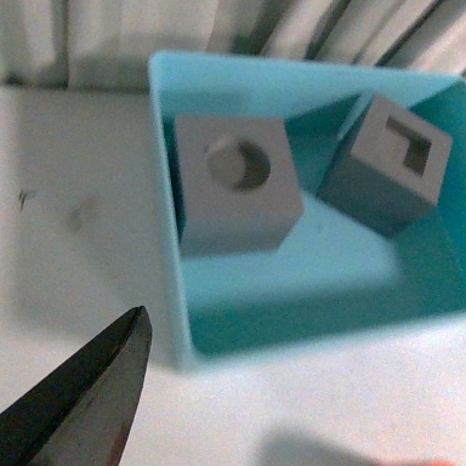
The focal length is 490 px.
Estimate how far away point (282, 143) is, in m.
0.39
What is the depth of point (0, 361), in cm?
32.8
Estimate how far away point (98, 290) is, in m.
0.37
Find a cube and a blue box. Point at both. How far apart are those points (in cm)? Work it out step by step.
Cube: at (387, 166), depth ≈ 41.6 cm
Blue box: at (420, 263), depth ≈ 48.6 cm
Gap across the image ≈ 10.2 cm
Depth gap = 48.6 − 41.6 = 7.0 cm
Distance = √(gap across the image² + depth gap²) = √(10.2² + 7.0²) = 12.4 cm
